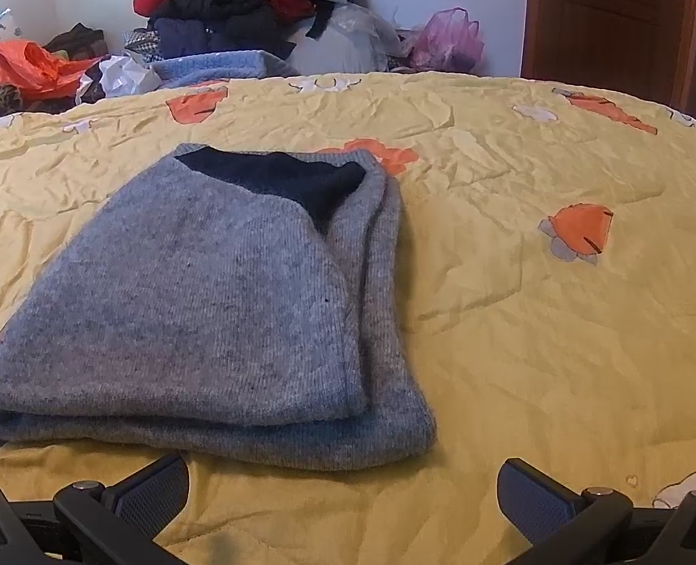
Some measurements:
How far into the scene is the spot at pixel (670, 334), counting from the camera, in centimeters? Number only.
22.1
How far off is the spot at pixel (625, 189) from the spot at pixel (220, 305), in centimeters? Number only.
35.5
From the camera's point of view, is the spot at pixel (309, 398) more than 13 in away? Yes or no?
No
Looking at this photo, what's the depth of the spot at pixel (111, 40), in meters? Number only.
2.296
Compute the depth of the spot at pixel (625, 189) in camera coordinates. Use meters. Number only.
0.367
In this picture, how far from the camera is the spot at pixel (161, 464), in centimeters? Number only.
10.8
